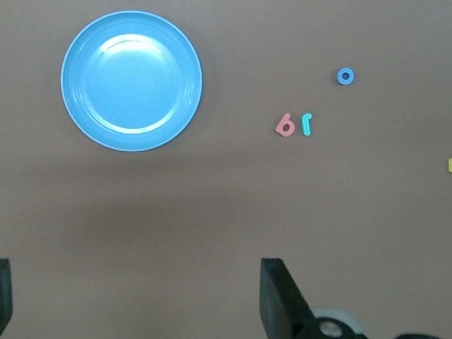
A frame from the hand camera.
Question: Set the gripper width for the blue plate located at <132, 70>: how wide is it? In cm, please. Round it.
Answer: I'd estimate 20 cm.

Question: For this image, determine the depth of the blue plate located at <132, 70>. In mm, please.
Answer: It's 611 mm away.

